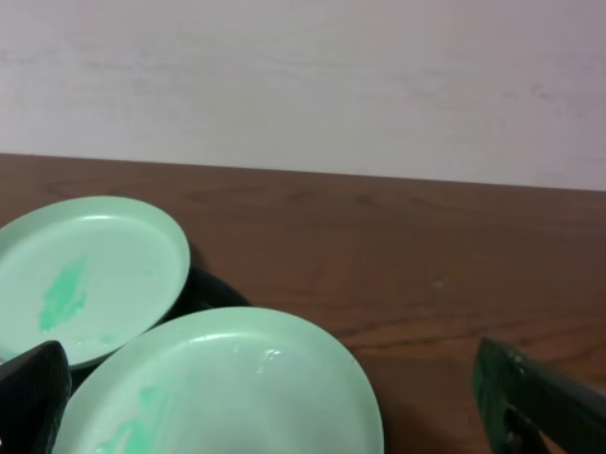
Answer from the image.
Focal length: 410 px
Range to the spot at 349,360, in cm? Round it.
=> ~27 centimeters
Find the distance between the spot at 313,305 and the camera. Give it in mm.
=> ~363 millimeters
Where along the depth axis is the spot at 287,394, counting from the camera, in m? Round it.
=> ~0.26 meters
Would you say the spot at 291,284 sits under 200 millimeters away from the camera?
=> no
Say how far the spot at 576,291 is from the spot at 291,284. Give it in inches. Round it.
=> ~11 inches
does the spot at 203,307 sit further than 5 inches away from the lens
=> yes
